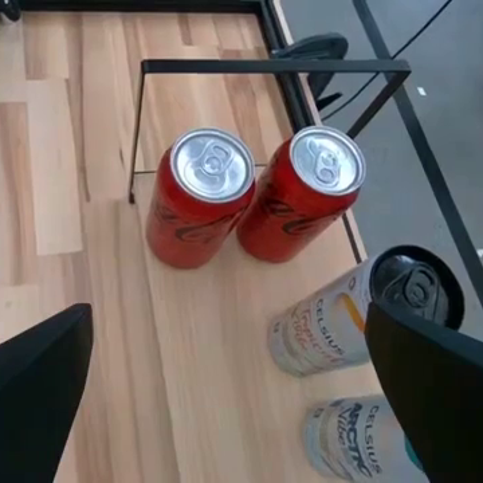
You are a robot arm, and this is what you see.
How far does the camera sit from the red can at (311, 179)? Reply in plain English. The depth is 284 millimetres.
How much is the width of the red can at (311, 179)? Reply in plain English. Just about 60 millimetres.
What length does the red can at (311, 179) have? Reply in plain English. It's 124 millimetres long.
